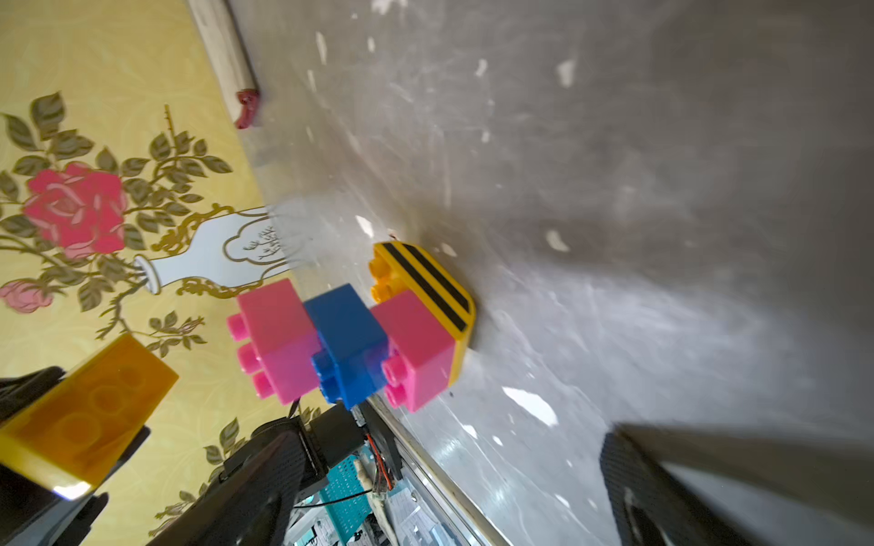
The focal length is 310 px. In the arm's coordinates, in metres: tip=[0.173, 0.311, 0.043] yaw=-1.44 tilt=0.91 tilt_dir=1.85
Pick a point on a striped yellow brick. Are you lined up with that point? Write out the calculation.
Striped yellow brick: pixel (428, 279)
Spot straight below the gripper: (532, 380)
Offset right in the picture ≈ -0.050 m
Offset up in the picture ≈ 0.022 m
Picture right, in the arm's axes = (cos(yaw), sin(yaw)) = (cos(-1.44), sin(-1.44)) = (0.130, -0.991)
Picture up, in the arm's axes = (-sin(yaw), cos(yaw)) = (0.991, 0.130)
Move = offset right × picture right + offset up × picture up = -0.050 × (0.130, -0.991) + 0.022 × (0.991, 0.130) = (0.015, 0.052) m
New position = tip + move = (0.173, 0.311) + (0.015, 0.052) = (0.188, 0.363) m
Length of the move = √(0.015² + 0.052²) = 0.054 m
Lined up (within 0.02 m)? 0.054 ≥ 0.02, so no
